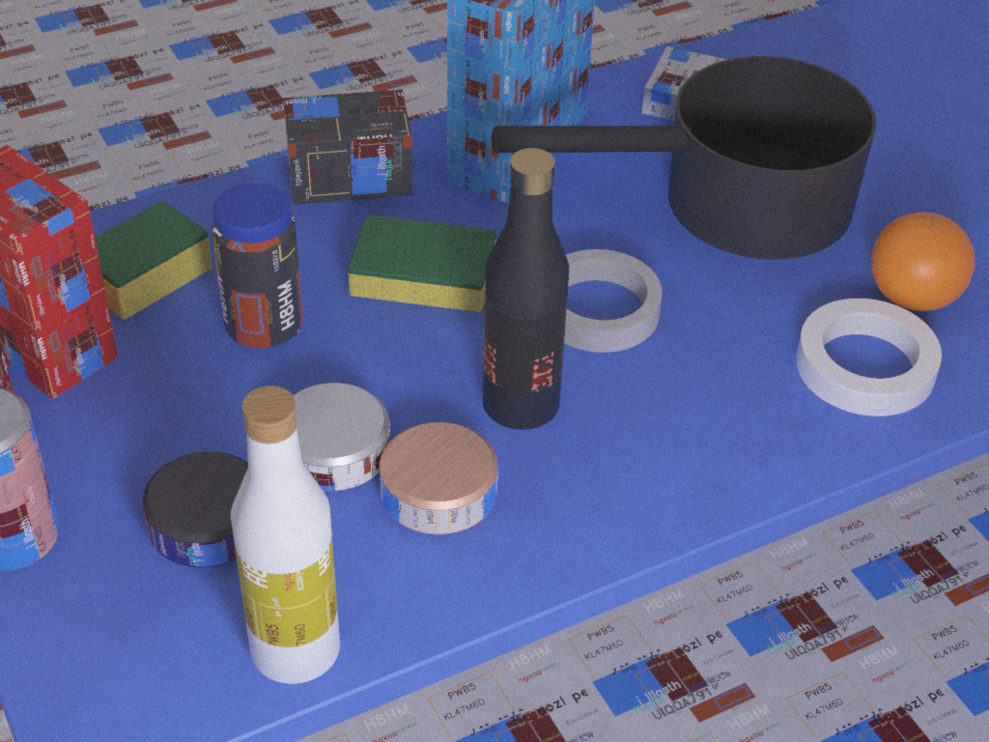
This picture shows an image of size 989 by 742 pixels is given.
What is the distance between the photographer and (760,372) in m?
1.27

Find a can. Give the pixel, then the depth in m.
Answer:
[194,508], 1.111 m

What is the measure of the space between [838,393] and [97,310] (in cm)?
57.3

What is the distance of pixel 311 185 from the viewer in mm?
1397

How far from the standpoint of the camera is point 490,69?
4.364 feet

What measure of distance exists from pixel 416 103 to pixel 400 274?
132.0 cm

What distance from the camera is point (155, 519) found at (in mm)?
1103

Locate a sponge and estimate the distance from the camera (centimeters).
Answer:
(421,263), 130.9 centimeters

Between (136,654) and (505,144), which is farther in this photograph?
(505,144)

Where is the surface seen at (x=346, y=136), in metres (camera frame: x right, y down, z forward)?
(-0.127, -0.201, 1.372)

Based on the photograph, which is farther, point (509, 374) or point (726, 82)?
point (726, 82)

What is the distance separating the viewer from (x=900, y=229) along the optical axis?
129.3 centimetres

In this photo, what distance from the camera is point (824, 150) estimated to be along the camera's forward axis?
145.3 cm

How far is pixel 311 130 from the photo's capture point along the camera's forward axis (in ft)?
4.52

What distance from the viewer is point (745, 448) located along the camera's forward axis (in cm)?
121.1

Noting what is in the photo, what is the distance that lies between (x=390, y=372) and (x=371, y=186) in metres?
0.22

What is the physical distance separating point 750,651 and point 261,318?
32.42 inches

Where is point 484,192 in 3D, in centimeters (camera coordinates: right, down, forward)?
(-0.9, -15.8, 142.2)

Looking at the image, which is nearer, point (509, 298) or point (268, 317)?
point (509, 298)
